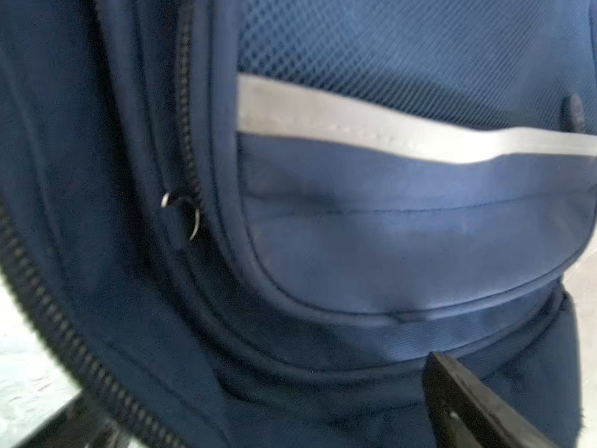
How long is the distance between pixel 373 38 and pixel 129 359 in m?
0.093

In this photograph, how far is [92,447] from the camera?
8.0 cm

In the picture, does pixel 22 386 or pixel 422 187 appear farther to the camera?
pixel 22 386

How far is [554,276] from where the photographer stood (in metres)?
0.153

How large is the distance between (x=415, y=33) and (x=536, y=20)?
0.079m

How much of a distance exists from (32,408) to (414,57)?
206 mm

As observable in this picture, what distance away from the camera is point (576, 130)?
0.151 meters

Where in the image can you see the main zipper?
[13,247]

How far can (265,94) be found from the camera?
6.2 centimetres

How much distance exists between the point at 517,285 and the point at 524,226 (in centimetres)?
2.5

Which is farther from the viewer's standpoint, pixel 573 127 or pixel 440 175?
pixel 573 127

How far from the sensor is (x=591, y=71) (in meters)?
0.159

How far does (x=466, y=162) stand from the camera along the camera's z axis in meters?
0.099

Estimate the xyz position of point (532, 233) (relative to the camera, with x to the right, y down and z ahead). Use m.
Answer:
(0.107, 0.004, 0.141)

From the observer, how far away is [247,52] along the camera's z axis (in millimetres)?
58

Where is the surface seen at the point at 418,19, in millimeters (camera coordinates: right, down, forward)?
(32, -53, 81)

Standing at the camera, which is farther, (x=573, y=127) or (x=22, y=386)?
(x=573, y=127)

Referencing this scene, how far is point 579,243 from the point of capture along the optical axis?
164 millimetres
